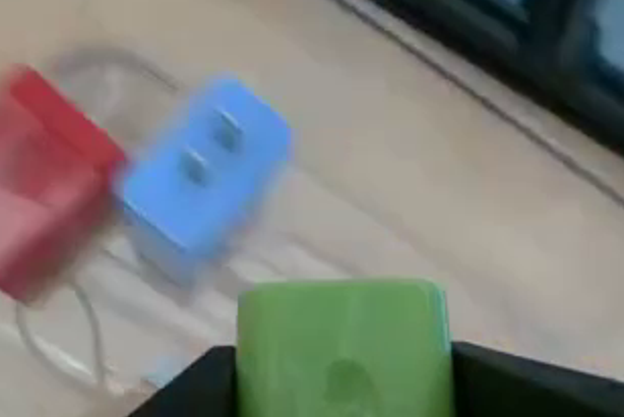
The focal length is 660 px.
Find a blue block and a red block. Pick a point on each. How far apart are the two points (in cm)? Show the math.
Blue block: pixel (194, 186), depth ≈ 17.3 cm
Red block: pixel (5, 188), depth ≈ 18.6 cm
Difference across the image ≈ 5.5 cm
Depth difference = 18.6 − 17.3 = 1.3 cm
Straight-line distance = √(difference across the image² + depth difference²) = √(5.5² + 1.3²) = 5.7 cm
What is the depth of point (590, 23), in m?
0.240
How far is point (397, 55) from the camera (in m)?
0.257
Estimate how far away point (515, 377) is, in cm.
8.1
